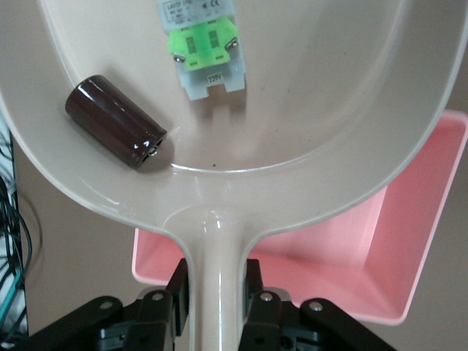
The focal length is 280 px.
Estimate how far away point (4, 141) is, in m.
0.403
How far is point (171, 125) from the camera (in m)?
0.174
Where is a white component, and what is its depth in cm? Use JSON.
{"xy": [178, 14], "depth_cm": 15.5}
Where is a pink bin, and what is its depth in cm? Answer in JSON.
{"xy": [360, 259], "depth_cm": 40.8}
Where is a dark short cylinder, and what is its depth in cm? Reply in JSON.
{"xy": [96, 105], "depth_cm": 15.7}
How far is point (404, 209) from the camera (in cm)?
33.8
